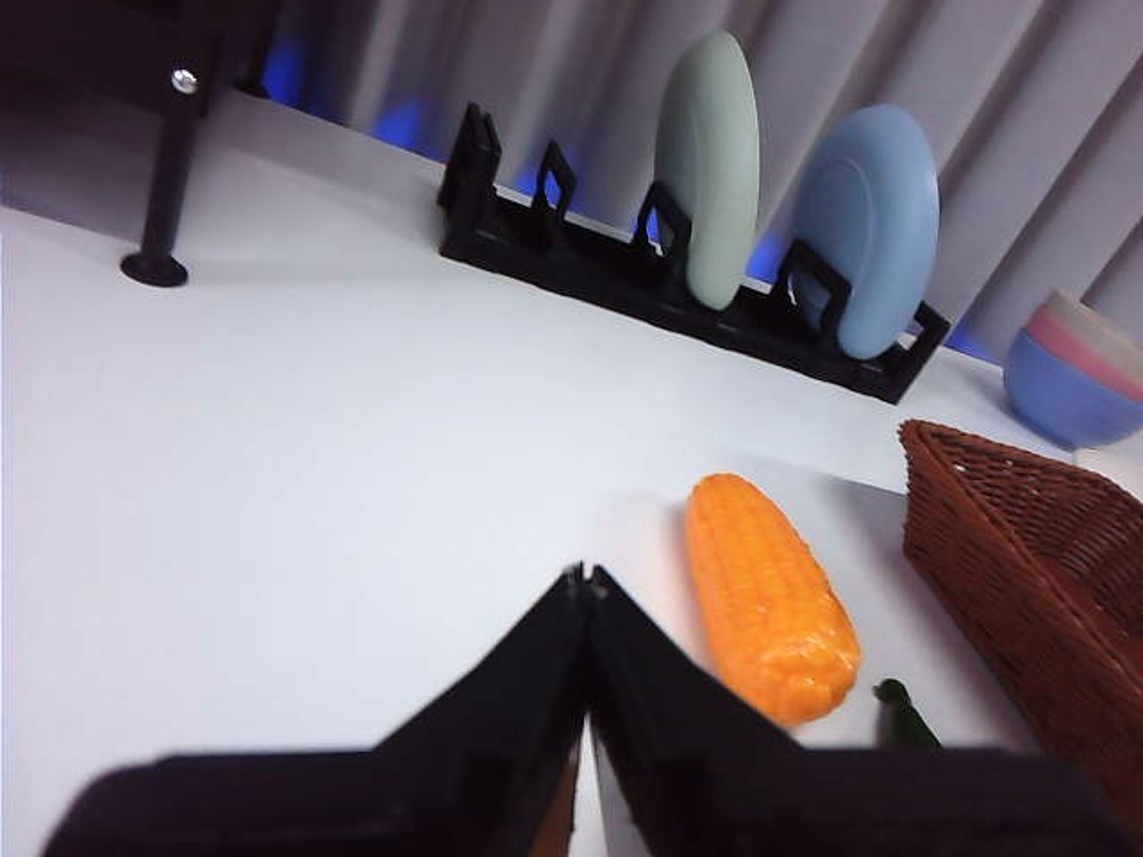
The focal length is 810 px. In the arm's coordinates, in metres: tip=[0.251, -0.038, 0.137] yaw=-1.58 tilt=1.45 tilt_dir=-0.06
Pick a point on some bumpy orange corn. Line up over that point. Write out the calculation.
Bumpy orange corn: pixel (770, 595)
Where the gripper would land: below the image
Error right in the image ≈ 0.102 m
Error up in the image ≈ 0.128 m
Image right, in the arm's axes = (cos(yaw), sin(yaw)) = (cos(-1.58), sin(-1.58)) = (-0.009, -1.000)
Image up, in the arm's axes = (-sin(yaw), cos(yaw)) = (1.000, -0.009)
Move = error right × image right + error up × image up = 0.102 × (-0.009, -1.000) + 0.128 × (1.000, -0.009) = (0.127, -0.103) m
Goal = tip + move = (0.251, -0.038) + (0.127, -0.103) = (0.378, -0.141) m
Distance to move = √(0.127² + (-0.103)²) = 0.164 m
Lined up before moving (within 0.02 m)? 0.164 ≥ 0.02, so no
